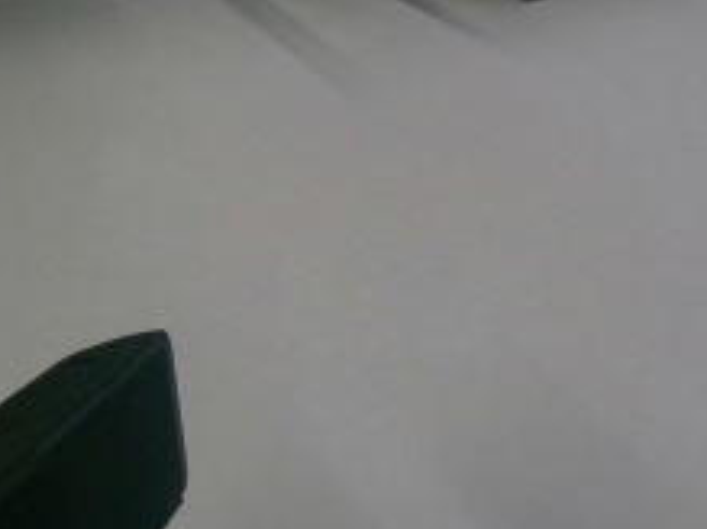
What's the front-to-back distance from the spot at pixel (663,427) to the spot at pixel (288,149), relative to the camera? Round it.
5 inches

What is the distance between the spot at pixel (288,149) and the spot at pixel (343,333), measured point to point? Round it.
4 inches

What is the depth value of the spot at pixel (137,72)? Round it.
13 inches

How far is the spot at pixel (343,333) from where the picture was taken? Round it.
7 inches

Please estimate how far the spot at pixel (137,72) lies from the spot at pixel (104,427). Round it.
11 inches

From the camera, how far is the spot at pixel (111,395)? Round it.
3 inches

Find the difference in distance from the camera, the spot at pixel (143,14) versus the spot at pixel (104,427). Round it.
12 inches

